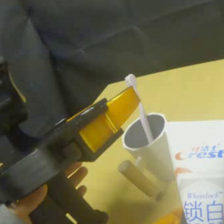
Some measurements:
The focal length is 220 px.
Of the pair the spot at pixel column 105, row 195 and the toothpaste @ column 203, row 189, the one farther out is the spot at pixel column 105, row 195.
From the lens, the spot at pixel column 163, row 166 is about 304 millimeters away.
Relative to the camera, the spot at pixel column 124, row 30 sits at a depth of 753 millimeters.
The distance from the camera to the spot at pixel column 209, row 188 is 101 millimeters.
